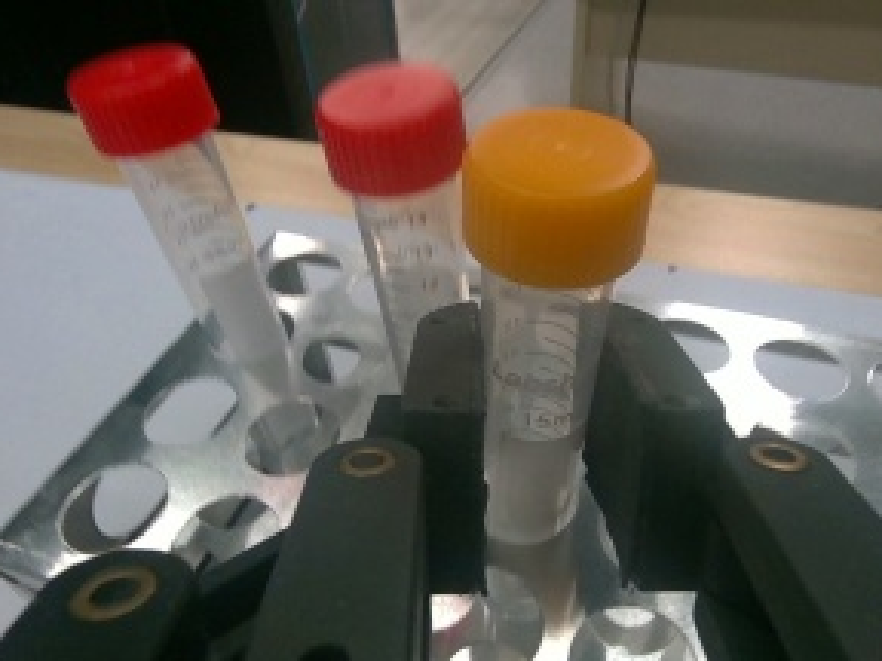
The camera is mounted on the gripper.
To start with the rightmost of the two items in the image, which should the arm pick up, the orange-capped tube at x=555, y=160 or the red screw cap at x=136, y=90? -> the orange-capped tube
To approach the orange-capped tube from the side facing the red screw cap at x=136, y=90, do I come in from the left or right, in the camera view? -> left
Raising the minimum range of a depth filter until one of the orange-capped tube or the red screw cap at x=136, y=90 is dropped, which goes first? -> the orange-capped tube
